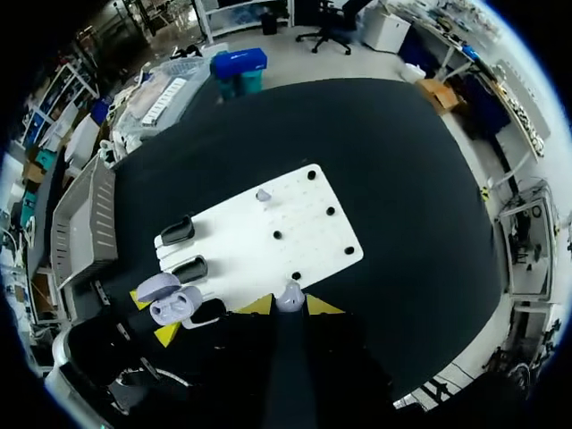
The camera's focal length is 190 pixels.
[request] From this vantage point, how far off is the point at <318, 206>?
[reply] That's 265 millimeters.
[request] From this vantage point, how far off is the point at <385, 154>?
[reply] That's 290 millimeters.
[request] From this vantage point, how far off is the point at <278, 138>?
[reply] That's 297 millimeters.
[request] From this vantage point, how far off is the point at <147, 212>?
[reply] That's 278 millimeters.
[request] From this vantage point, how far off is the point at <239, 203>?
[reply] That's 267 millimeters.
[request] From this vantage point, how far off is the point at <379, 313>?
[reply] That's 242 millimeters.
